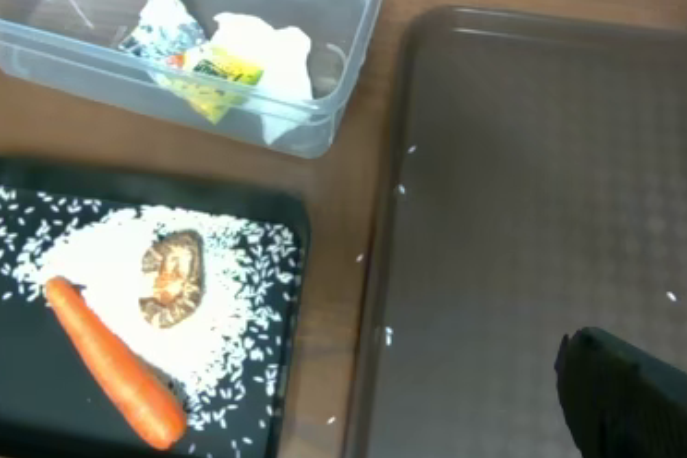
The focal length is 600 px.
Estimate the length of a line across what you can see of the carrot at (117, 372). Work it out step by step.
True span ~ 13.3 cm
Edge pixels: (44, 292), (177, 438)
Span in pixels = sqrt((177 - 44)**2 + (438 - 292)**2) = 197 px
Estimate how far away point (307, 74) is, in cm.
46.2
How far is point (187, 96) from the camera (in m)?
0.41
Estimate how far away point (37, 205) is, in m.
0.45
